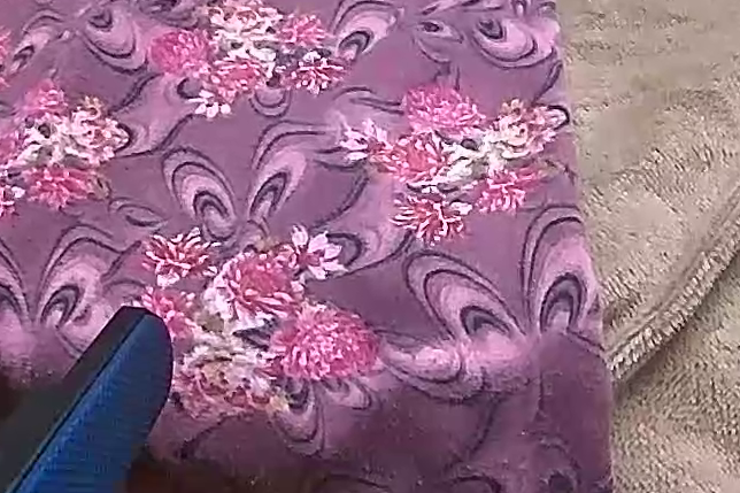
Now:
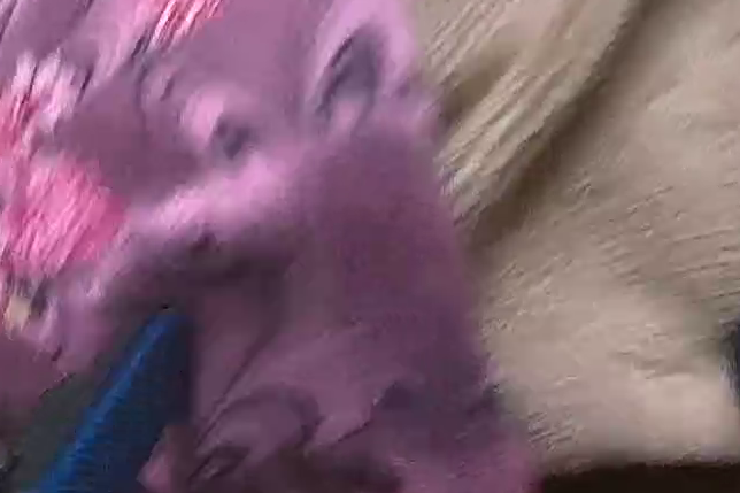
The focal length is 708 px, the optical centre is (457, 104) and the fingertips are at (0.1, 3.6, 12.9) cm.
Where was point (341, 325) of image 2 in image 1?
[530, 439]
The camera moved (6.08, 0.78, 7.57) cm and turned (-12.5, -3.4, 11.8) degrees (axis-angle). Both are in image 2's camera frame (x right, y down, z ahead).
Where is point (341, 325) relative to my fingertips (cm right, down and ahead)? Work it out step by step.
In image 1: (530, 439)
Lens distortion: too large to triangulate
Depth by eye ≈ 10.3 cm
Right of the camera ≈ -1.8 cm
Down from the camera ≈ 3.4 cm
Offset = (right, down, depth) − fingertips = (-1.8, 3.4, 10.3) − (0.1, 3.6, 12.9) = (-1.9, -0.2, -2.6) cm
Between the fingers? yes
